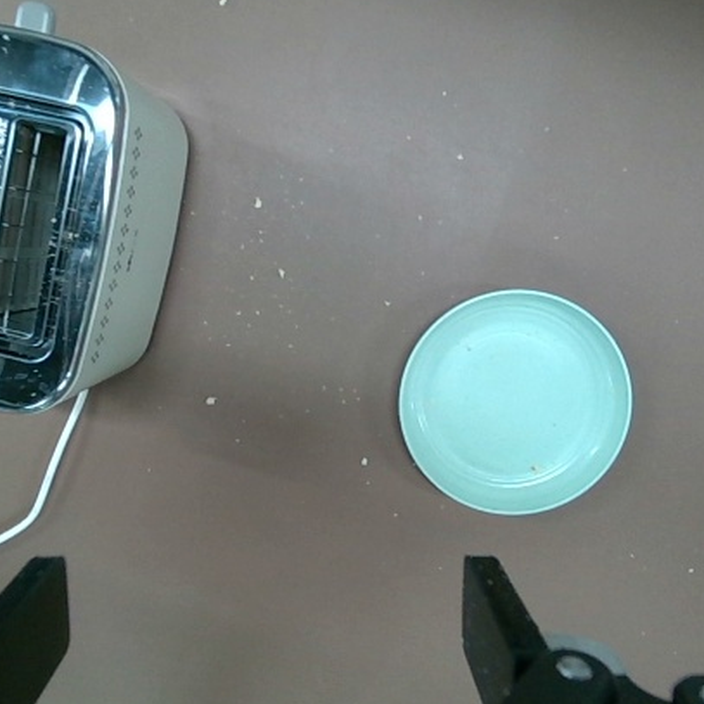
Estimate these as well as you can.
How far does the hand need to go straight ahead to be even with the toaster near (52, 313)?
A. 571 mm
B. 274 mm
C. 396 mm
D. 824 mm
B
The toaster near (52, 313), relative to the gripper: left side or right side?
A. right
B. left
B
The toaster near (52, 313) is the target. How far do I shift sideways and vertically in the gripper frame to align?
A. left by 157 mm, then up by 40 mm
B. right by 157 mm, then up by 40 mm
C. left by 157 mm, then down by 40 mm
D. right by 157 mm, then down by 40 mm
A
